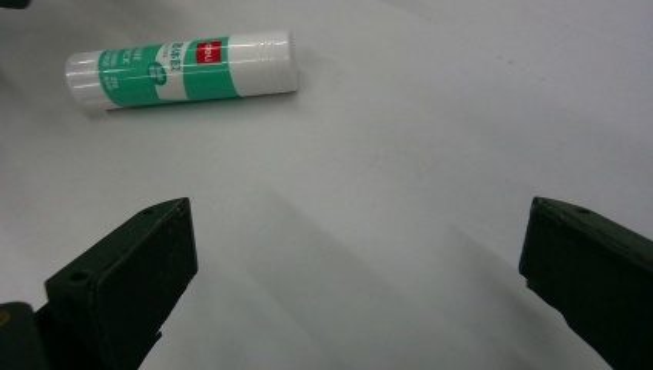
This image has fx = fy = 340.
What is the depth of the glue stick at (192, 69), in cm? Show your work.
Actual span ≈ 9.8 cm
Endpoints: (68, 81), (295, 60)
Apparent span = √((295 − 68)² + (81 − 60)²) = 228 px
Distance = focal length × actual span / apparent span = 340 × 9.8 / 228 = 14.6 cm
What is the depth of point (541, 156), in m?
0.13
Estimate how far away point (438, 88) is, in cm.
14.8
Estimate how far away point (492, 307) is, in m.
0.10
